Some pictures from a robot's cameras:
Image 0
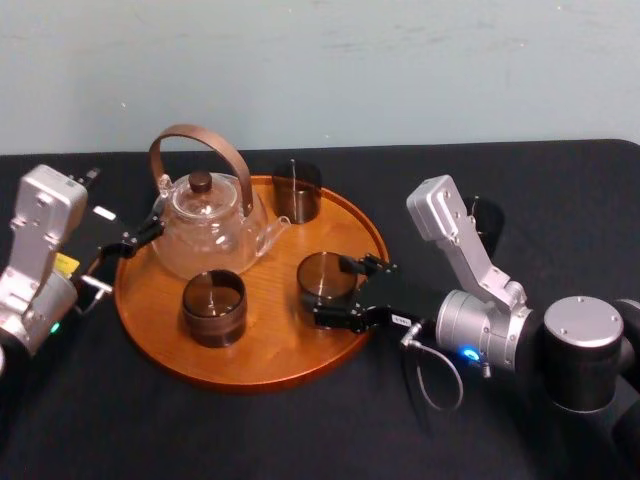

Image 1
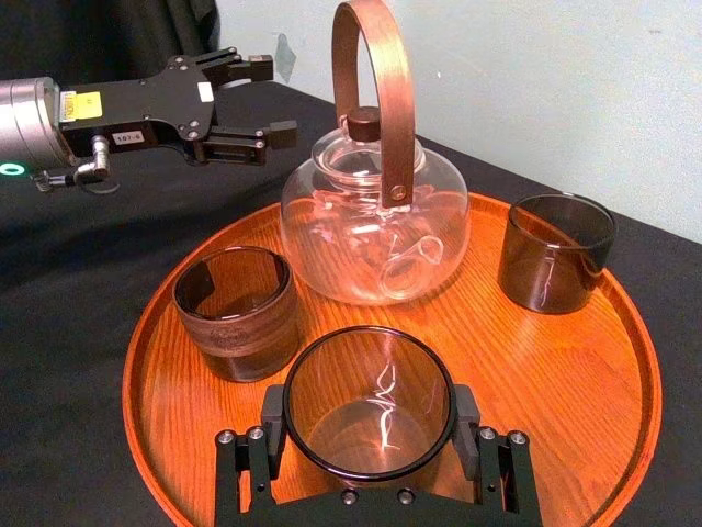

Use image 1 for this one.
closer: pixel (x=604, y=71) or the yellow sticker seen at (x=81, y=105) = yellow sticker seen at (x=81, y=105)
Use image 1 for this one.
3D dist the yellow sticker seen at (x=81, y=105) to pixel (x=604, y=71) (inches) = 15.7
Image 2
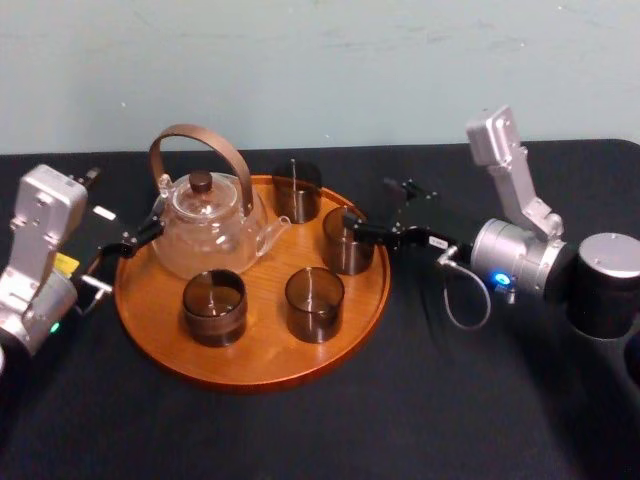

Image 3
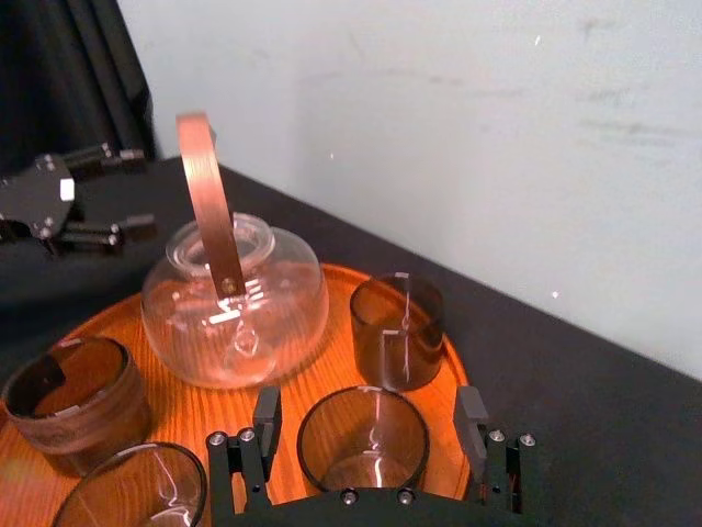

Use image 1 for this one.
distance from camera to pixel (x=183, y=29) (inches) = 32.7
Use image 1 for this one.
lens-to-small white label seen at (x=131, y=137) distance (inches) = 11.3
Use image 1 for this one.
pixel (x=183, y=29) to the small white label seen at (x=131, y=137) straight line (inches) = 27.0
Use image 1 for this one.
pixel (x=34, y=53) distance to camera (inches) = 30.5
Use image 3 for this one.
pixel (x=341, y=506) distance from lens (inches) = 4.8
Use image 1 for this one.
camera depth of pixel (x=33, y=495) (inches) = 9.0
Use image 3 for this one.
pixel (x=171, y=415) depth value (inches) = 12.1
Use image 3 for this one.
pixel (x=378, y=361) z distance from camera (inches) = 11.9
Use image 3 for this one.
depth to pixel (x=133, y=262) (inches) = 19.8
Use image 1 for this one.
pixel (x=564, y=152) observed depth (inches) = 16.4
